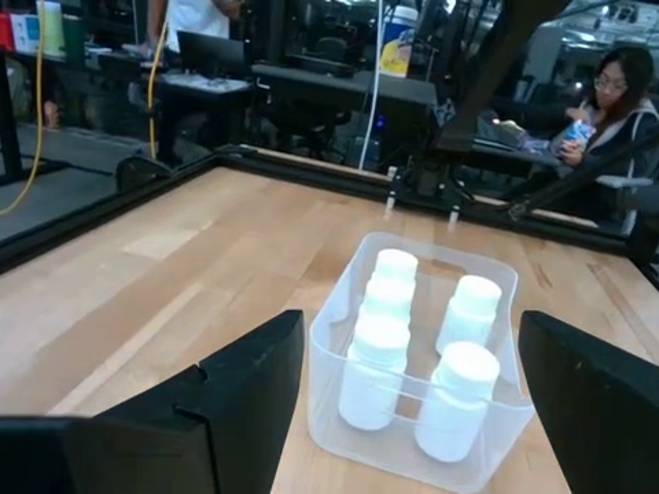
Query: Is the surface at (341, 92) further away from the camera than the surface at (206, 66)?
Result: no
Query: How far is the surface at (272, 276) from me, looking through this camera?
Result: 478mm
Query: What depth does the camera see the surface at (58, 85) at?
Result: 3710mm
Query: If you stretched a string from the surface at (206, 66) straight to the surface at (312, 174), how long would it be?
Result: 1922mm
